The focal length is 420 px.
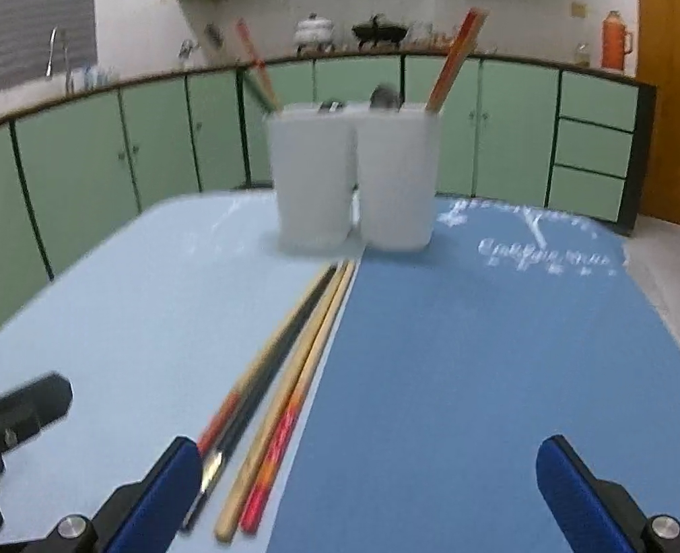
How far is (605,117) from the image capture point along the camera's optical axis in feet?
4.85

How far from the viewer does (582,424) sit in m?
0.18

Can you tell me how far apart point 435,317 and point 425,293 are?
0.100ft

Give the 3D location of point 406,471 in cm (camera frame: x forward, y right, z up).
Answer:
(16.5, 2.9, -8.5)

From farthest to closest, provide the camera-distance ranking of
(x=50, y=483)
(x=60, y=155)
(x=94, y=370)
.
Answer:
(x=60, y=155) > (x=94, y=370) > (x=50, y=483)

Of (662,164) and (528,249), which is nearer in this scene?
(528,249)

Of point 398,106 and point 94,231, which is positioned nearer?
point 398,106

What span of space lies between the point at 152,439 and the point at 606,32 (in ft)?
7.30

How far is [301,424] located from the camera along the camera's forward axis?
0.639ft

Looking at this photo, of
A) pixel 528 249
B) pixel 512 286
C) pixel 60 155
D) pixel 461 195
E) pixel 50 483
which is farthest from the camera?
pixel 461 195

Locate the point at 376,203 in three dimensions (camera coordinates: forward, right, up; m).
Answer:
(0.353, 0.031, 0.063)

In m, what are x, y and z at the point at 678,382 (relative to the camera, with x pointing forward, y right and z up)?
(0.191, 0.215, -0.061)

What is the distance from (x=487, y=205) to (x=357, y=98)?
168.7 centimetres

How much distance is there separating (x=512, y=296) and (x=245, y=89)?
7.315 ft

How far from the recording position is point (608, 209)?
1.65m

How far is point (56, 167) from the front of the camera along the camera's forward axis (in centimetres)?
122.7

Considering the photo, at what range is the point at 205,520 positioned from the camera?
14.6 centimetres

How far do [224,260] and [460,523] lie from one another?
297 mm

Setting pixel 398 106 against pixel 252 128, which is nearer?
pixel 398 106

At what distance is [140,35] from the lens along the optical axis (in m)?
1.95

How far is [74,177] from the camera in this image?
130.4 centimetres

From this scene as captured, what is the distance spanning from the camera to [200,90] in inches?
73.52

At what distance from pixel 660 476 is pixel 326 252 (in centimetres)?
30.6
